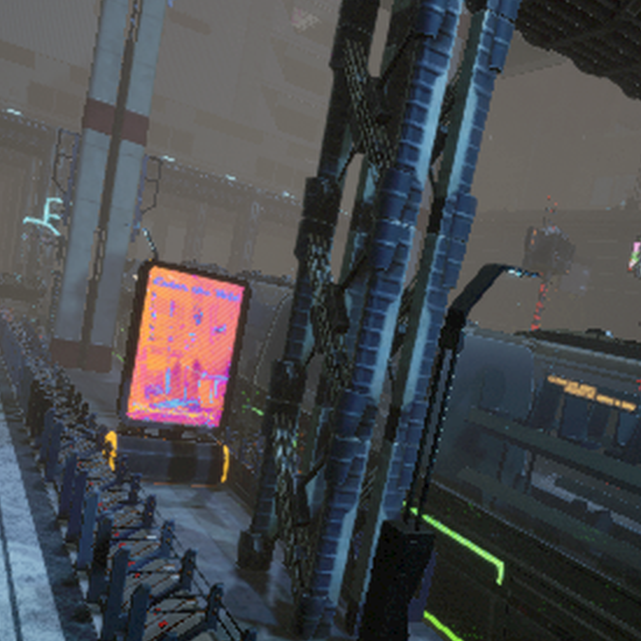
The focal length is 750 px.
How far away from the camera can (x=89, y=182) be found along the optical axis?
31394mm

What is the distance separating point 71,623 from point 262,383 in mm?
11262

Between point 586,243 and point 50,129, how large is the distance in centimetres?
3614

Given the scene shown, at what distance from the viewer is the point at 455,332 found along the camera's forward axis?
8.19 meters

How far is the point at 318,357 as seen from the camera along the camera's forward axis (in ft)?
59.9

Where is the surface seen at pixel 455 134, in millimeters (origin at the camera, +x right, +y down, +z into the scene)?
(1946, -2485, 10580)

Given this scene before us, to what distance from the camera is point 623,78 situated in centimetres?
1445

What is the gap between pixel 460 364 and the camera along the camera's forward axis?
532 inches

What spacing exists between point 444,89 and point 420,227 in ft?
88.2

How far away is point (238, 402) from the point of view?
72.6 ft

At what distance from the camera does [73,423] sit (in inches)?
753

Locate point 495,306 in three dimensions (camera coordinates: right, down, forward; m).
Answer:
(12.64, -0.81, 52.23)

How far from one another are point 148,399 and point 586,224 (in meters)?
30.1

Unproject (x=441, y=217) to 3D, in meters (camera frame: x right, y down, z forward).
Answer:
(1.75, -1.36, 10.51)

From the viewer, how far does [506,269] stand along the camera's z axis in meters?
8.35

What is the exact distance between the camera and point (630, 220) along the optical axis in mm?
42468

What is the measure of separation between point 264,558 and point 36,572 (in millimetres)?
3364
